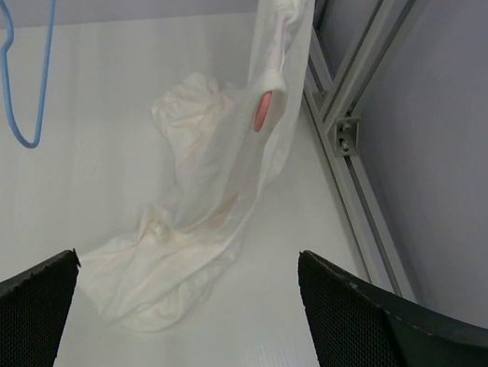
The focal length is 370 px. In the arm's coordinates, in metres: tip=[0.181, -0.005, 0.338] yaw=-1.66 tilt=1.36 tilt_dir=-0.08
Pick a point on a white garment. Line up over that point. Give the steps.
White garment: at (150, 275)
Going straight down, the gripper lands at: (191, 348)
Error right in the picture ≈ -0.048 m
Error up in the picture ≈ 0.077 m
Picture right, in the arm's axes = (cos(yaw), sin(yaw)) = (cos(-1.66), sin(-1.66)) = (-0.089, -0.996)
Picture up, in the arm's axes = (-sin(yaw), cos(yaw)) = (0.996, -0.089)
Move = error right × picture right + error up × picture up = -0.048 × (-0.089, -0.996) + 0.077 × (0.996, -0.089) = (0.081, 0.041) m
New position = tip + move = (0.181, -0.005) + (0.081, 0.041) = (0.262, 0.036) m
Distance to move = √(0.081² + 0.041²) = 0.091 m
Lined up before moving (within 0.02 m)? 0.091 ≥ 0.02, so no
